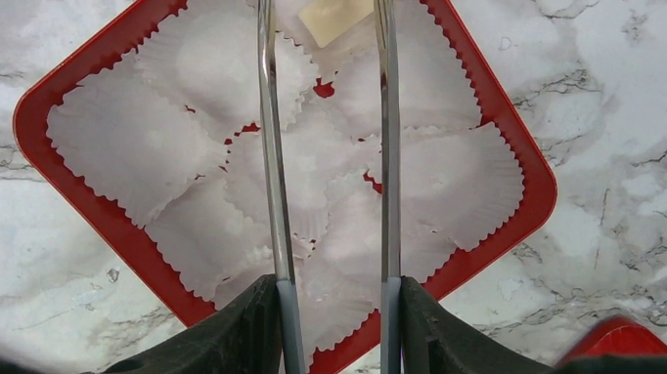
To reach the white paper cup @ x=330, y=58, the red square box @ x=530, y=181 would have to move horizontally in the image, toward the left.
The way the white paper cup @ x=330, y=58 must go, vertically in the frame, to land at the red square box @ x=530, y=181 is down.
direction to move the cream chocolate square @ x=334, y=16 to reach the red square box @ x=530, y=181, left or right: right
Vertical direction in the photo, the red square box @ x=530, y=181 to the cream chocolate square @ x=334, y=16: up.
